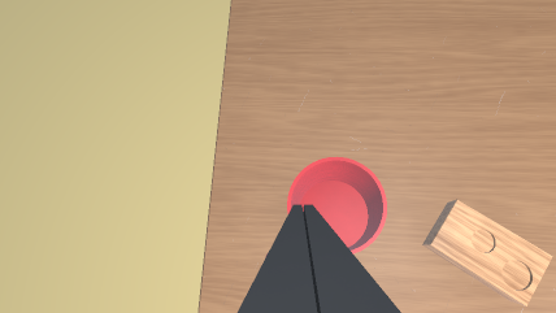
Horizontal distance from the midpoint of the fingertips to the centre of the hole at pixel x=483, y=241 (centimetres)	15.4
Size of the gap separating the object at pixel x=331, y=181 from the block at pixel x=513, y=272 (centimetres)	5.3
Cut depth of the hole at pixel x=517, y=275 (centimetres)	0.4
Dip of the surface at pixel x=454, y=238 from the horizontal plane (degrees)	0
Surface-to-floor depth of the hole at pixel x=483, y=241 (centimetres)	0.4
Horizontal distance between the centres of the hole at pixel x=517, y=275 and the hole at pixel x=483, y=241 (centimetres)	3.8
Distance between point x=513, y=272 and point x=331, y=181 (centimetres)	18.1
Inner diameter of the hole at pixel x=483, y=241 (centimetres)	2.1
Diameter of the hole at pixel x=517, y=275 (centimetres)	2.5
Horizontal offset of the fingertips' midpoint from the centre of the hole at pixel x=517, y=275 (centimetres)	18.1
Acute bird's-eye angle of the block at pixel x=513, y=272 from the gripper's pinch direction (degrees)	35
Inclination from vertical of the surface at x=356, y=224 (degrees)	90
